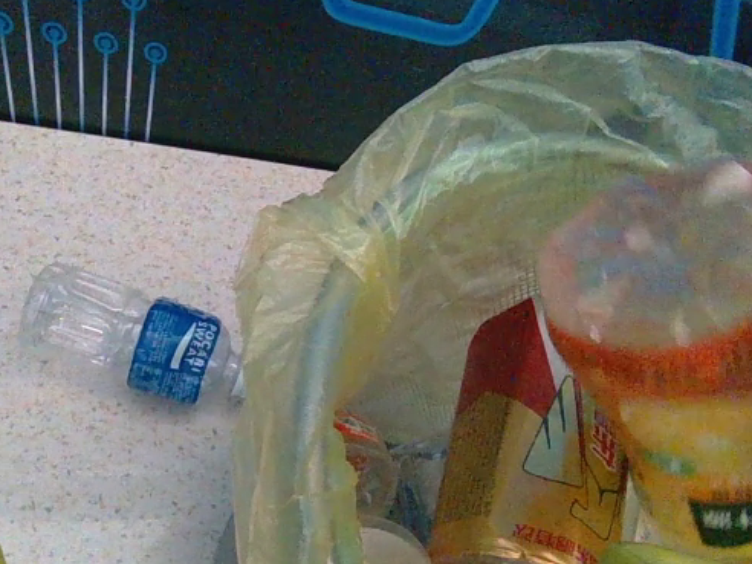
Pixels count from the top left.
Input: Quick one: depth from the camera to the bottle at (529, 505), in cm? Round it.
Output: 20cm
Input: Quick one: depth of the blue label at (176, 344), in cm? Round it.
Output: 38cm
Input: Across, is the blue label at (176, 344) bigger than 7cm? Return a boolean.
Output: false
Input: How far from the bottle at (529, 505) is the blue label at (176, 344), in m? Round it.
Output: 0.24m
